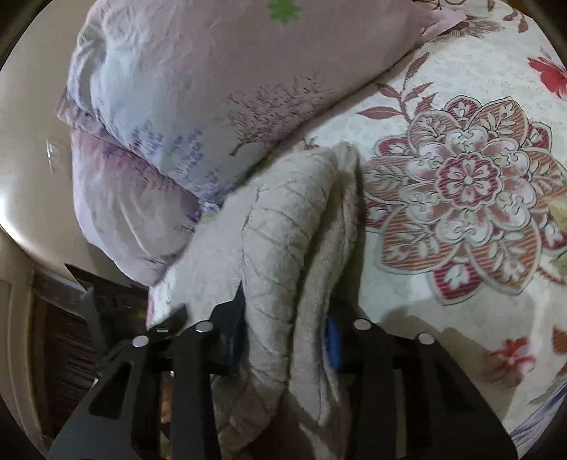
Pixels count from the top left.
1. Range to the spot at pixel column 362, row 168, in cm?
14.8 cm
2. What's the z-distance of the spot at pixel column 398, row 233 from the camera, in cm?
11.0 cm
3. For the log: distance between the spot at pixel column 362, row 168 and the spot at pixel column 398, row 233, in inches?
2.4 in
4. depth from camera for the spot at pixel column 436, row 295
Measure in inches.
3.2 in
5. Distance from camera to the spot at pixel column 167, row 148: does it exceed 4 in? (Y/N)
Y
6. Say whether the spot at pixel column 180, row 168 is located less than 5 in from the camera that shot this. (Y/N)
N
